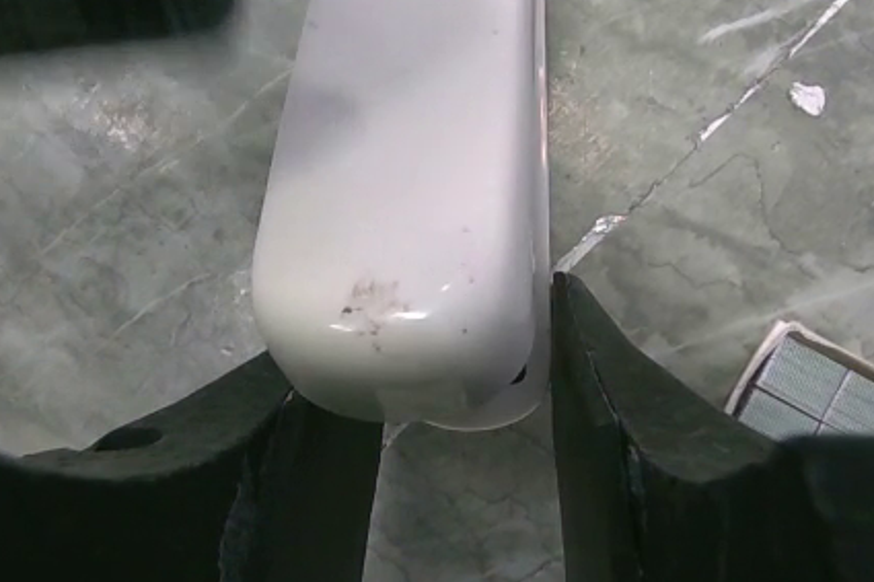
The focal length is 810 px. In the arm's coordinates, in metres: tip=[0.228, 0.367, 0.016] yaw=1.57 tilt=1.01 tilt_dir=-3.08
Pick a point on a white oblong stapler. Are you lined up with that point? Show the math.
White oblong stapler: at (404, 262)
Going straight down, the gripper lands at: (469, 296)
Offset right in the picture: about 0.004 m
Offset up in the picture: about 0.002 m
Picture right, in the arm's axes = (cos(yaw), sin(yaw)) = (cos(1.57), sin(1.57)) = (0.001, 1.000)
Picture up, in the arm's axes = (-sin(yaw), cos(yaw)) = (-1.000, 0.001)
Move = offset right * picture right + offset up * picture up = 0.004 * (0.001, 1.000) + 0.002 * (-1.000, 0.001) = (-0.002, 0.004) m
New position = tip + move = (0.228, 0.367) + (-0.002, 0.004) = (0.226, 0.371) m
Distance to move = sqrt((-0.002)^2 + 0.004^2) = 0.004 m
Lined up (within 0.02 m)? 0.004 < 0.02, so yes
